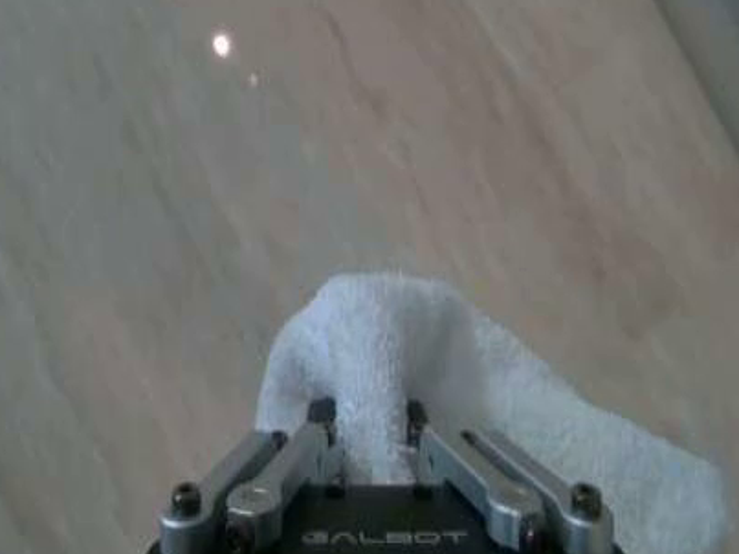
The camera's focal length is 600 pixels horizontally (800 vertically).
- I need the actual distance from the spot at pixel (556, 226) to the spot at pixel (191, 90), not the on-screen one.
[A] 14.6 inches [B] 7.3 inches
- B
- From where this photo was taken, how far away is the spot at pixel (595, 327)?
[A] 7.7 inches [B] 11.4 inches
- B
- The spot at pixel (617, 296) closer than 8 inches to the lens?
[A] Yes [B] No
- B
